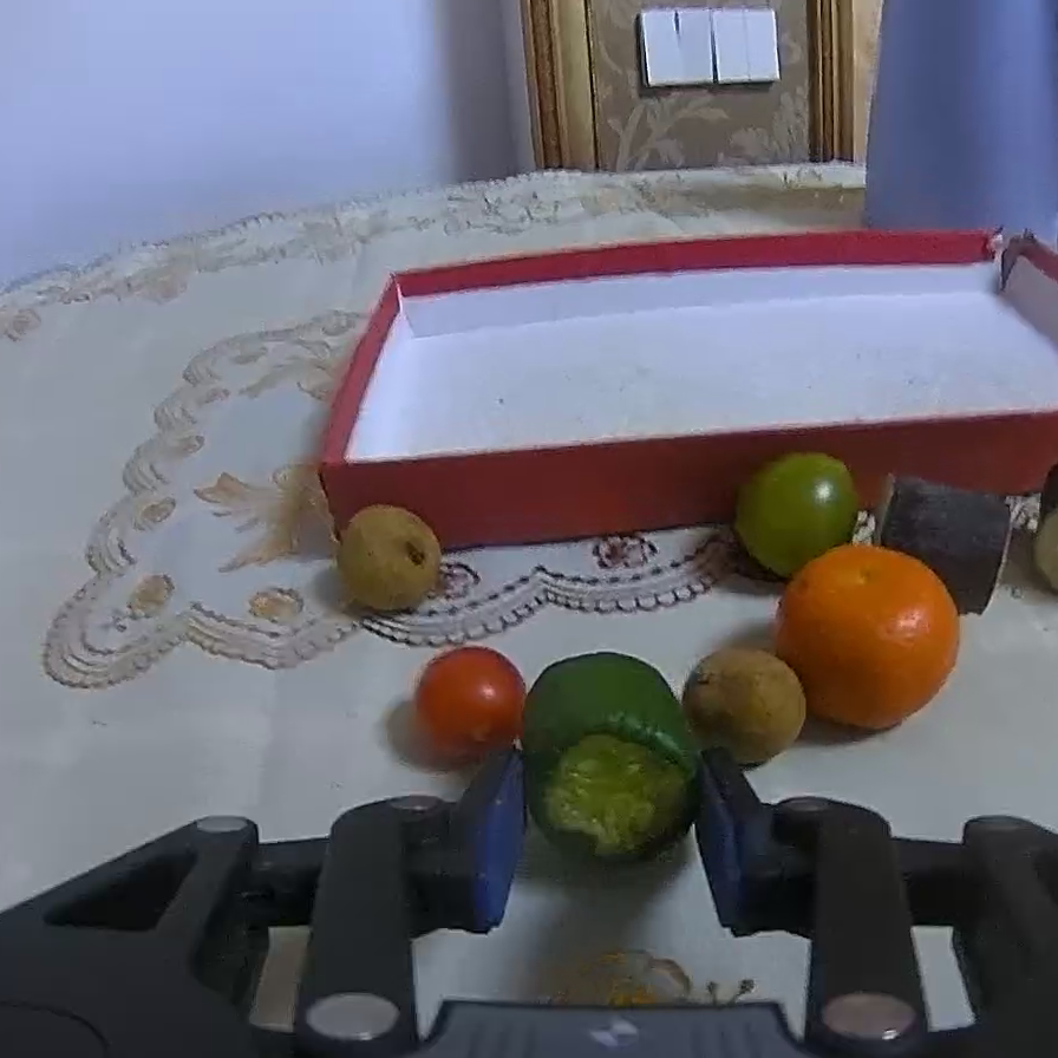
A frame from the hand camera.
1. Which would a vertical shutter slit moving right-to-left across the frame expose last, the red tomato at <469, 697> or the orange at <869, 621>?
the red tomato
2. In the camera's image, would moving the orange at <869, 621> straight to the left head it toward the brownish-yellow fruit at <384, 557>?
yes
